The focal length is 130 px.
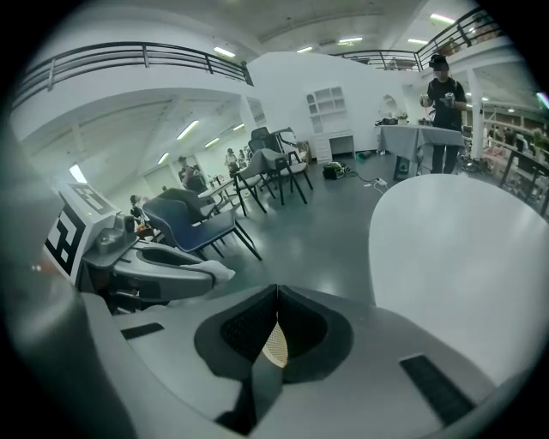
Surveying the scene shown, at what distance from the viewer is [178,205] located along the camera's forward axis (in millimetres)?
963

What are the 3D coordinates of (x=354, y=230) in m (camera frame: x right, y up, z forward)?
(0.698, -0.083, 1.057)

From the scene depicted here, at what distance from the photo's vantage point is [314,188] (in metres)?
2.051

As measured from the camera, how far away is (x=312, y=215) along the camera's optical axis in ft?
4.732

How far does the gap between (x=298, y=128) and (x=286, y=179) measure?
75.45 inches

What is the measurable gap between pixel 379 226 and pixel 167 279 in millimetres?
255

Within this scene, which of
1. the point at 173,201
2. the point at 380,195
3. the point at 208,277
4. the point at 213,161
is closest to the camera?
the point at 208,277

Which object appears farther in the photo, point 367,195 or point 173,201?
point 367,195

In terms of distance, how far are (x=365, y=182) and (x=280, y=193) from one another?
1326mm

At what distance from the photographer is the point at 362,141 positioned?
9.794 feet

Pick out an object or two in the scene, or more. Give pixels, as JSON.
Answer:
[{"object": "tissue", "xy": [220, 272]}]

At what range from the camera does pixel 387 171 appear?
1.827 metres

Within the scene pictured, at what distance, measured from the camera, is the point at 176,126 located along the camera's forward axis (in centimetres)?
280.5

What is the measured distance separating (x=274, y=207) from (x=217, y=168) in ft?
16.999

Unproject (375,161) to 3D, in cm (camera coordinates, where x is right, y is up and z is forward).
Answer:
(223.9, 135.1, 237.4)

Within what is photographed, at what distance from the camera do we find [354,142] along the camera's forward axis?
281.0 centimetres

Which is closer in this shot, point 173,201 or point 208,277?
point 208,277

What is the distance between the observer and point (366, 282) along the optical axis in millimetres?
670
